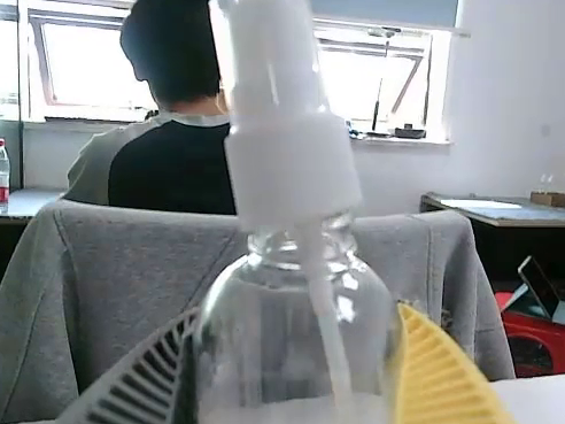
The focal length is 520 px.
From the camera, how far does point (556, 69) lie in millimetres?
3212

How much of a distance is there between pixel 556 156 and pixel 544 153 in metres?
0.086

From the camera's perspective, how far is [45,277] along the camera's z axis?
1.677ft

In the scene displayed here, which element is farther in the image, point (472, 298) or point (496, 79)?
point (496, 79)

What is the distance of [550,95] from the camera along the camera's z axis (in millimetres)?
3231

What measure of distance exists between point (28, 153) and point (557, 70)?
3084 mm

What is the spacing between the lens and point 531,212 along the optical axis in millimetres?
2690

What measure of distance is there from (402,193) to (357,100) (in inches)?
24.34

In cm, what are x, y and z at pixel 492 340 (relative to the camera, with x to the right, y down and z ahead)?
(24.9, 15.3, 62.2)

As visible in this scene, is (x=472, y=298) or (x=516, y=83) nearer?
(x=472, y=298)

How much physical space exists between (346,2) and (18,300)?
2.758 m

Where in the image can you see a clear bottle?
(299, 355)

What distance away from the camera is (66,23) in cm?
260.3

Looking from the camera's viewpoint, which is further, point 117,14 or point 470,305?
point 117,14

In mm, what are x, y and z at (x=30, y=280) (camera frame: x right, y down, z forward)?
(-250, 68, 513)

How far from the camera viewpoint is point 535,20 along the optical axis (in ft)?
10.318

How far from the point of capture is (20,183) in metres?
2.523

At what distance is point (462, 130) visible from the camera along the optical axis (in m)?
3.154
